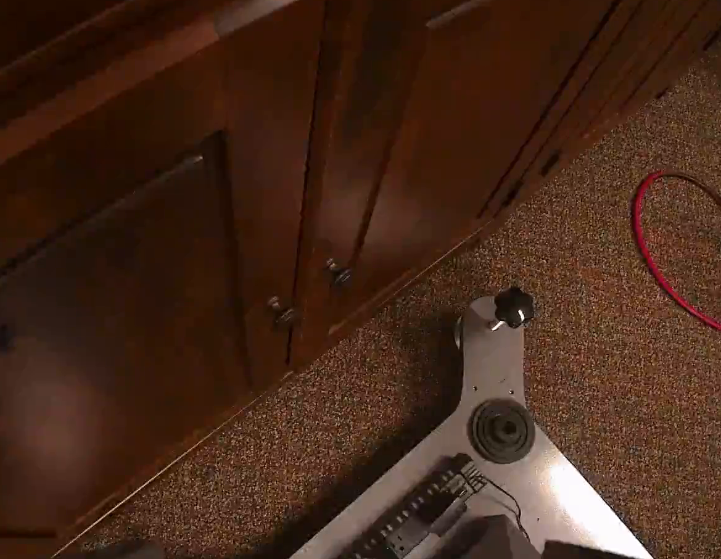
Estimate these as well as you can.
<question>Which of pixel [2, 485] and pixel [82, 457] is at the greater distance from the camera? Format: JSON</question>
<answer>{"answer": "pixel [82, 457]"}</answer>
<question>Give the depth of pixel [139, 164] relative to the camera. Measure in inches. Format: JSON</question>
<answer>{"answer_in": 10.2}</answer>
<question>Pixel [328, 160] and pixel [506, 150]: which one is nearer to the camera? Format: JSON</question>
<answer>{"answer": "pixel [328, 160]"}</answer>
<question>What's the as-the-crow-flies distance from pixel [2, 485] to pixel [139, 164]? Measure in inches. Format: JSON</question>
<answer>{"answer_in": 12.5}</answer>
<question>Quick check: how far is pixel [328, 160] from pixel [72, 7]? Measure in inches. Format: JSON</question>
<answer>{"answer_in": 7.7}</answer>
